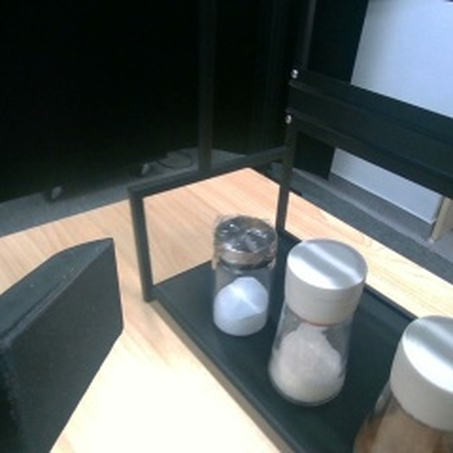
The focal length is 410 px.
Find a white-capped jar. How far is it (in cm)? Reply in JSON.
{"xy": [325, 267], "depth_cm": 28.6}
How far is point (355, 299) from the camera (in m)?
0.286
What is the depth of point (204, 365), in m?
0.393
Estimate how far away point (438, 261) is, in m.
1.678
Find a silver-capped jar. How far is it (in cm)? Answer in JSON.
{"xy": [246, 234], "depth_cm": 35.9}
